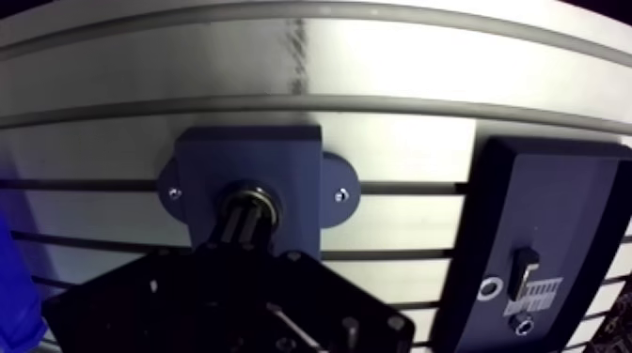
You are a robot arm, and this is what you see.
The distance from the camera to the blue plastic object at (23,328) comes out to 22.9 cm.
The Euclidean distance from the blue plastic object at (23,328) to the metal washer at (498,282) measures 40.2 cm.
